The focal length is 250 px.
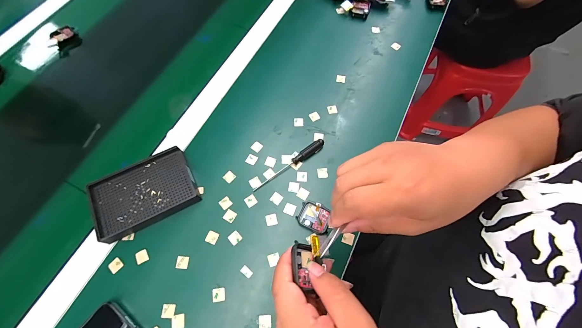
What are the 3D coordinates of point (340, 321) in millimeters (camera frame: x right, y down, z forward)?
(38, 122, 197)

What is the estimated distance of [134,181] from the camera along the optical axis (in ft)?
1.220

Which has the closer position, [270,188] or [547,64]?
[270,188]

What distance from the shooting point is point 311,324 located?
0.628 ft

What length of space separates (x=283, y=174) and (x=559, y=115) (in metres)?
0.346

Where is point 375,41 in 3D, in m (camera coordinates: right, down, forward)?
(0.165, -0.239, 0.495)

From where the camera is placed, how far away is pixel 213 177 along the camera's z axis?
0.390m

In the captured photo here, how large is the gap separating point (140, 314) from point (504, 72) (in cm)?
116.1

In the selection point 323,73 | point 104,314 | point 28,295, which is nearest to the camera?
point 104,314

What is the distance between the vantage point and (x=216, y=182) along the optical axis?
38.8cm

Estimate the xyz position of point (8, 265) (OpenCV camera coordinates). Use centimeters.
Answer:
(-60.3, 21.7, 53.8)

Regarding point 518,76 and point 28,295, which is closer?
point 28,295

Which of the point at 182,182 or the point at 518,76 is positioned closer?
the point at 182,182

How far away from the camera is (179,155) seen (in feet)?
1.276

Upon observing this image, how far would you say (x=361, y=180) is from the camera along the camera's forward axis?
0.211 m

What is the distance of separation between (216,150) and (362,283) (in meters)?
0.325

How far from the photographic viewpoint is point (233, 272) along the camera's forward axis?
0.340 m

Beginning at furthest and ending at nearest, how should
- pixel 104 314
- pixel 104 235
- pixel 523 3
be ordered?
1. pixel 523 3
2. pixel 104 235
3. pixel 104 314

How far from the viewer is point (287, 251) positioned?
0.242m

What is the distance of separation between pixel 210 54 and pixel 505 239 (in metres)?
0.518

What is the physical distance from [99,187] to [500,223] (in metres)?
0.495

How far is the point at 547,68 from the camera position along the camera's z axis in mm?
1463

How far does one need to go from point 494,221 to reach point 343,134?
0.755 ft
